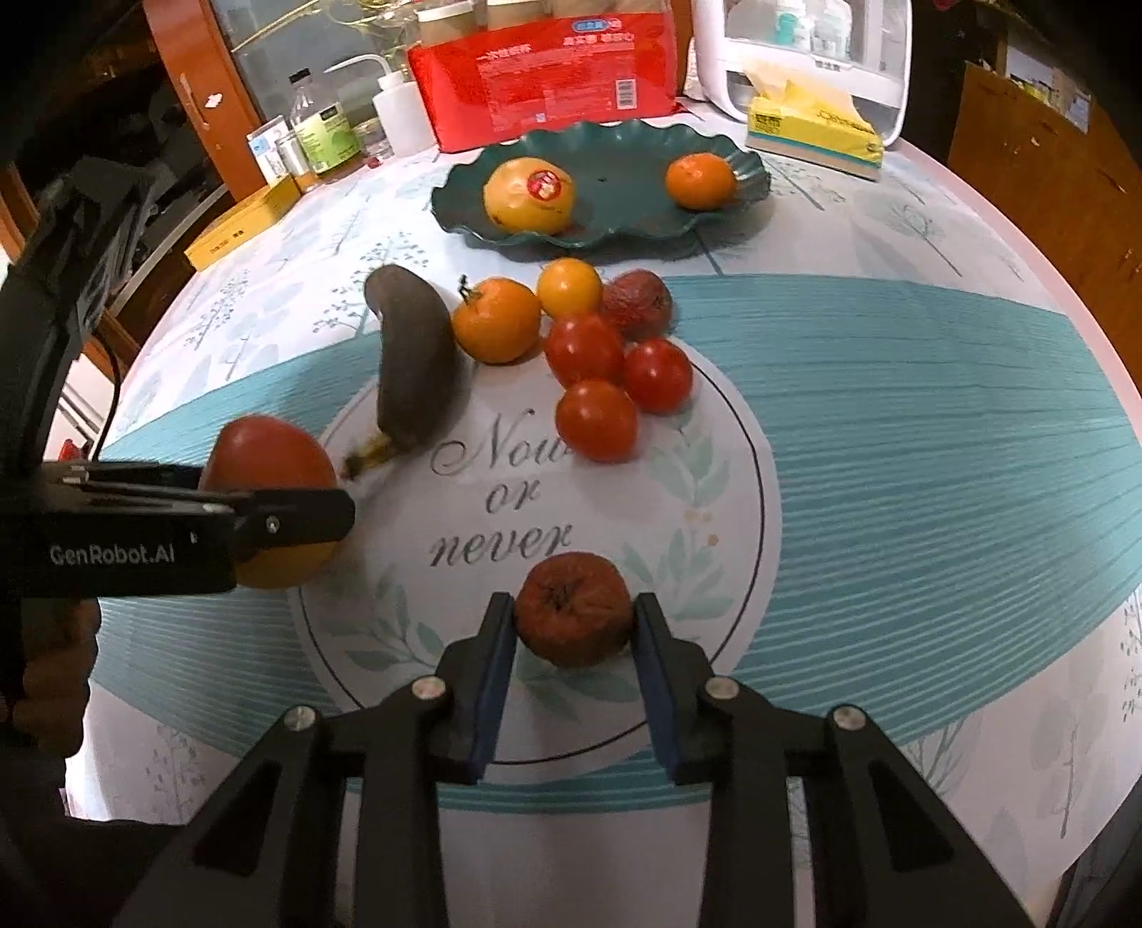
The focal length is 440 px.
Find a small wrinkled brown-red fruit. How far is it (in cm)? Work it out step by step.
Location: (576, 607)
Edges: (515, 617), (632, 602)
Apparent size = sqrt((632 - 515)^2 + (617 - 602)^2) = 118 px
True size ≈ 3.0 cm
Depth = focal length * true size / apparent size = 440 * 3.0 / 118 = 11.2 cm
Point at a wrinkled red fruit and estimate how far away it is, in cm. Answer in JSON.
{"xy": [638, 303], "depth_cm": 16.8}
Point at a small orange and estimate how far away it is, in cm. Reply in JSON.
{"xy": [700, 178], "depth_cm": 20.7}
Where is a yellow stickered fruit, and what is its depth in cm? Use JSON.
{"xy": [527, 195], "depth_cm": 20.1}
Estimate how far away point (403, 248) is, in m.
0.270
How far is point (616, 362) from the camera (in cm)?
16.0
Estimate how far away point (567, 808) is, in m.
0.109
